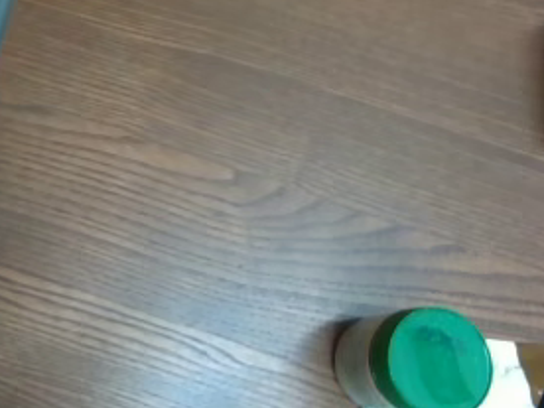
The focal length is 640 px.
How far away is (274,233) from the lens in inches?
19.12

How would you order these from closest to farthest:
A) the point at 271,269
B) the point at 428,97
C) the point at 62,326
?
the point at 62,326 → the point at 271,269 → the point at 428,97

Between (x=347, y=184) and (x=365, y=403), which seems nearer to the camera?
(x=365, y=403)

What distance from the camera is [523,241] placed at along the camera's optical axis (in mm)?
542

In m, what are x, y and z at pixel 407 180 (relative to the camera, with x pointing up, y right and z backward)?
(0.019, 0.101, -0.528)

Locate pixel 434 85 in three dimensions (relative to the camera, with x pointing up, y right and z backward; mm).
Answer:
(97, 129, -557)

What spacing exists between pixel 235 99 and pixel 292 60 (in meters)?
0.06

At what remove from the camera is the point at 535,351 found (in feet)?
1.70

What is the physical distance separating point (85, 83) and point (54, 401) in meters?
0.23

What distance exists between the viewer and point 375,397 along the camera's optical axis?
0.42 meters

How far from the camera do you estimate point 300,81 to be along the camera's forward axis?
20.62 inches

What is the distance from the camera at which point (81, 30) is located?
0.48 m

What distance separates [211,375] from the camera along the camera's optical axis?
1.464ft

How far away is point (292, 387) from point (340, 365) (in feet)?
0.12

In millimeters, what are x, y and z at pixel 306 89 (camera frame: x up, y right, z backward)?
(91, 25, -524)

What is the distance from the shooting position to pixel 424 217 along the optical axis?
0.52m

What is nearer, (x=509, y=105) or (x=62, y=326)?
(x=62, y=326)

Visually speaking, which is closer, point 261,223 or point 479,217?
point 261,223

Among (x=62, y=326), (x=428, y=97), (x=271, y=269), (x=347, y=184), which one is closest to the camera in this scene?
(x=62, y=326)

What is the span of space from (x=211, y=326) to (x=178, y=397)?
54 millimetres

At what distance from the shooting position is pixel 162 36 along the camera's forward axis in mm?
500

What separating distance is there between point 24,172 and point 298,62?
9.25 inches

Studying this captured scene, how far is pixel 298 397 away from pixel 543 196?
10.19 inches
